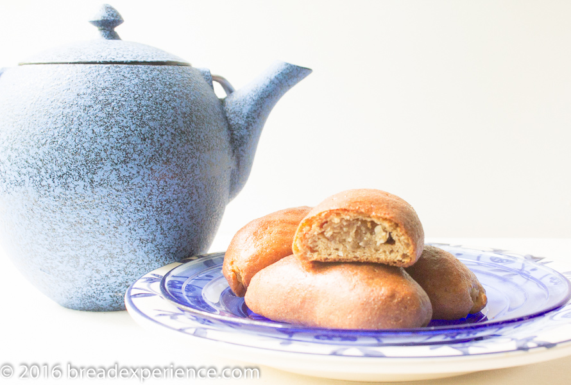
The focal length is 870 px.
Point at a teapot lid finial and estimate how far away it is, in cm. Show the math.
Position in the image: (107, 22)
Opposite edges: (103, 4), (111, 39)
Size in the image = sqrt((111 - 103)**2 + (39 - 4)**2) = 36 px
Real size ~ 2.2 cm
Depth = focal length * real size / size in the image = 870 * 2.2 / 36 = 53.2 cm
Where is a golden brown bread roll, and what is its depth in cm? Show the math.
Position in the image: (339, 295)
Opposite edges: (247, 287), (430, 303)
Size in the image = sqrt((430 - 247)**2 + (303 - 287)**2) = 184 px
Real size ~ 8.8 cm
Depth = focal length * real size / size in the image = 870 * 8.8 / 184 = 41.6 cm
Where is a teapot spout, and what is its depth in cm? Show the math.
Position in the image: (256, 114)
Opposite edges: (230, 199), (280, 61)
Size in the image = sqrt((280 - 230)**2 + (199 - 61)**2) = 147 px
Real size ~ 9.2 cm
Depth = focal length * real size / size in the image = 870 * 9.2 / 147 = 54.4 cm
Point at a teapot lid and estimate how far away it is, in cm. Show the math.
Position in the image: (106, 47)
Opposite edges: (20, 63), (189, 63)
Size in the image = 189 - 20 = 169 px
Real size ~ 10.0 cm
Depth = focal length * real size / size in the image = 870 * 10.0 / 169 = 51.5 cm
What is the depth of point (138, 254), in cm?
50.9
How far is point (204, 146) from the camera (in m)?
0.514
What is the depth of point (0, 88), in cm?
51.5
